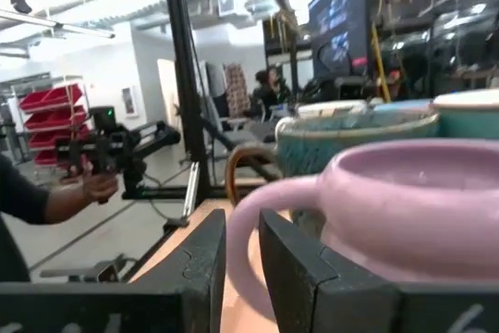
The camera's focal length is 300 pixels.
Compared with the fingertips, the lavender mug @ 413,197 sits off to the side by 4.8 centimeters to the right.
